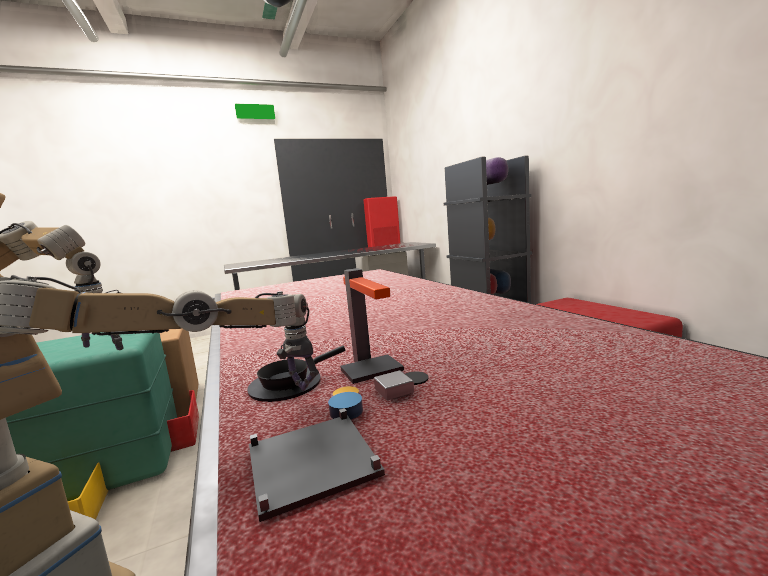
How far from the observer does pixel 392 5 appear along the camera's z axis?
15.353 ft

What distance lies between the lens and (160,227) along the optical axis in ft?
15.713

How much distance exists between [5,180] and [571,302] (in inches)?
235.44

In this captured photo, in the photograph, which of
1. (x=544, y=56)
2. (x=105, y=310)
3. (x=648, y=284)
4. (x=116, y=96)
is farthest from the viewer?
(x=116, y=96)

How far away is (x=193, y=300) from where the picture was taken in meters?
0.819

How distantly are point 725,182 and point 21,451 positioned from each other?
4036 mm

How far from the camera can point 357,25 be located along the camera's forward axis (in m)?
5.084

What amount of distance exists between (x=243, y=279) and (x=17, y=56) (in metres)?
3.357

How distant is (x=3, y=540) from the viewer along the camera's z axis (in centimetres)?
82.4

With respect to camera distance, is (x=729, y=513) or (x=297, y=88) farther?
(x=297, y=88)

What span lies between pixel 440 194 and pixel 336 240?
181.4cm

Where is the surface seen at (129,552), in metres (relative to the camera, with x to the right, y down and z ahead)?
(-1.155, 1.200, 1.684)

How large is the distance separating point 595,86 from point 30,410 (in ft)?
13.110

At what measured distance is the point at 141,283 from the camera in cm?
479.0

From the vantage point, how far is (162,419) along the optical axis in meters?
2.301

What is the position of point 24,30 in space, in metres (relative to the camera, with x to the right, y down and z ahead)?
(-3.912, -2.802, 4.039)

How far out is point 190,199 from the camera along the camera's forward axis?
4.881 meters

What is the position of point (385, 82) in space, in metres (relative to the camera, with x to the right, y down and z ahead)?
(0.023, -3.111, 5.619)

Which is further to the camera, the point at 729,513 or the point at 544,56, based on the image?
the point at 544,56

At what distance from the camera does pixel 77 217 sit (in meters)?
4.438

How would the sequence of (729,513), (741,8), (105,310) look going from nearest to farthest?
1. (729,513)
2. (105,310)
3. (741,8)

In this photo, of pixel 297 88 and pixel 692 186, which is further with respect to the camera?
pixel 297 88

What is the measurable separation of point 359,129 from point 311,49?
4.006 feet
